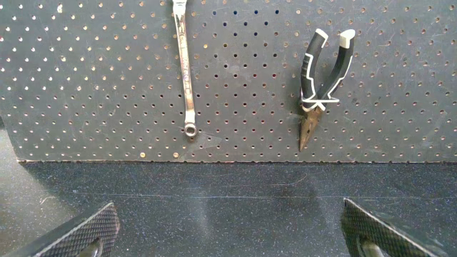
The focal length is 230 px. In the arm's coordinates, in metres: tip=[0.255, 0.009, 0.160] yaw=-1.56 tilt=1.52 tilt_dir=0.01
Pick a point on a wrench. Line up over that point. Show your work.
Wrench: at (185, 71)
Where the gripper would land: below the picture
Error right in the picture ≈ -0.066 m
Error up in the picture ≈ 0.236 m
Picture right, in the arm's axes = (cos(yaw), sin(yaw)) = (cos(-1.56), sin(-1.56)) = (0.011, -1.000)
Picture up, in the arm's axes = (-sin(yaw), cos(yaw)) = (1.000, 0.011)
Move = error right × picture right + error up × picture up = -0.066 × (0.011, -1.000) + 0.236 × (1.000, 0.011) = (0.235, 0.069) m
New position = tip + move = (0.255, 0.009) + (0.235, 0.069) = (0.490, 0.078) m
Length of the move = √(0.235² + 0.069²) = 0.245 m
Already lined up (within 0.02 m)? 0.245 ≥ 0.02, so no
